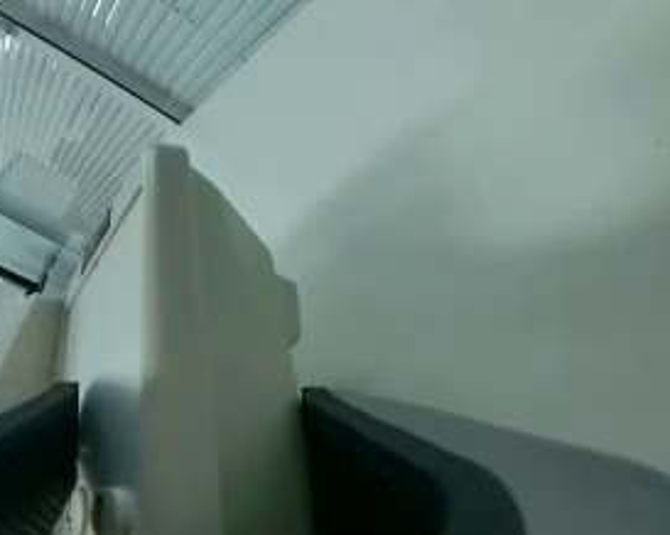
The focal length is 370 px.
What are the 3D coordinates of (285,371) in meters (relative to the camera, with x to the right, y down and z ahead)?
(-0.013, 0.031, 0.112)

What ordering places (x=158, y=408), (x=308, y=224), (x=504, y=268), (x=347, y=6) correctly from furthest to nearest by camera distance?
(x=347, y=6) > (x=308, y=224) > (x=504, y=268) > (x=158, y=408)

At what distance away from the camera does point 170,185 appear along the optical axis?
9.3cm

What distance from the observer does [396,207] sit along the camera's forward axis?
178 mm

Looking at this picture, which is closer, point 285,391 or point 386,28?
point 285,391

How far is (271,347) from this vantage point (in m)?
0.110

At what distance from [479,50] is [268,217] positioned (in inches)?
6.22

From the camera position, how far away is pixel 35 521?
0.071m

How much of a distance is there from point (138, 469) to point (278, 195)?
8.08 inches

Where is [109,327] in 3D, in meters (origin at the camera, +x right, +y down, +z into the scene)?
(-0.062, 0.020, 0.093)

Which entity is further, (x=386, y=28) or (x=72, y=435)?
(x=386, y=28)

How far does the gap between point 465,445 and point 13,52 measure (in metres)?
0.703

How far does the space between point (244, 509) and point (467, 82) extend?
0.189 meters

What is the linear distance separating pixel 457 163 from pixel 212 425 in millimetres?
140

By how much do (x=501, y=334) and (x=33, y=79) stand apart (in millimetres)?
709

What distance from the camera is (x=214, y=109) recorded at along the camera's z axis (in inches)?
16.88

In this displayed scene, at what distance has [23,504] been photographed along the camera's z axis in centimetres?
6.5

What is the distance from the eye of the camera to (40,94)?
0.464m

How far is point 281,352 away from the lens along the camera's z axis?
4.43 inches

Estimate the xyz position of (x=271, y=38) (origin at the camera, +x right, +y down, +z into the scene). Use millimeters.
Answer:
(-59, -273, 393)

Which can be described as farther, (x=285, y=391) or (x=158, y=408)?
(x=285, y=391)

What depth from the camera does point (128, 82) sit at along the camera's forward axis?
453 mm

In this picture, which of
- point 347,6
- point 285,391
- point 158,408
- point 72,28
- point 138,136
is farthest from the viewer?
point 138,136
